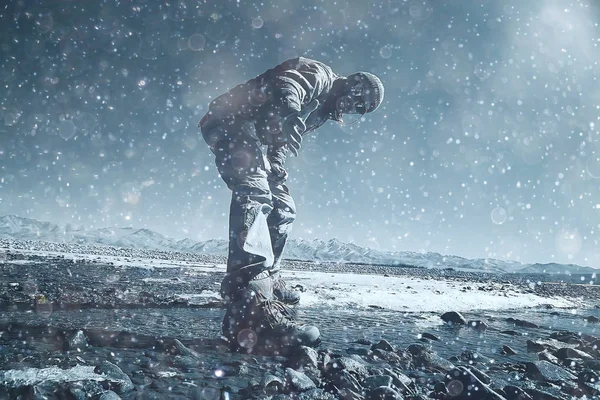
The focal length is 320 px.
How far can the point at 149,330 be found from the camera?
300 centimetres

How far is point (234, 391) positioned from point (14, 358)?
1.40m

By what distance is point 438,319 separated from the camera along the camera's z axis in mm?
4902

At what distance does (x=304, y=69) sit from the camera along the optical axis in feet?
12.8

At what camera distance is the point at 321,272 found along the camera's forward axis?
1864 cm

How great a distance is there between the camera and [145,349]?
2404mm

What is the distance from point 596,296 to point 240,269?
1696cm

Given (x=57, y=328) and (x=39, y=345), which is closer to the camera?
(x=39, y=345)

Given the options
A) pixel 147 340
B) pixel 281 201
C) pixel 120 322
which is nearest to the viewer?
pixel 147 340

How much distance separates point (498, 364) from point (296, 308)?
2.75 metres

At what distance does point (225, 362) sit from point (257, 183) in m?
1.70

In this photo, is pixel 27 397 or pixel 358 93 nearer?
pixel 27 397

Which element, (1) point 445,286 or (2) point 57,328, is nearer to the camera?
(2) point 57,328

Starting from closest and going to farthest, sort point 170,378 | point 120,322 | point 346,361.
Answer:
point 170,378, point 346,361, point 120,322

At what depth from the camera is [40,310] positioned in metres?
3.50

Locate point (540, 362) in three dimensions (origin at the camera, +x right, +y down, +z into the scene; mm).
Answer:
(1892, 1278, 2539)

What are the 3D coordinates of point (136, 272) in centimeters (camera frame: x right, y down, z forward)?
(-513, 227, 1012)

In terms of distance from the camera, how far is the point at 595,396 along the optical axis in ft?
6.63

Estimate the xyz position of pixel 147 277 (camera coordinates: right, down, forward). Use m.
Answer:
(-4.06, 2.06, 8.59)

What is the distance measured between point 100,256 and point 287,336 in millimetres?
22017

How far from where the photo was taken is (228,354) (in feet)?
8.11

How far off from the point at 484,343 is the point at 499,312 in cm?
343

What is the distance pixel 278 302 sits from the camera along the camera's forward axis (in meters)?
3.01
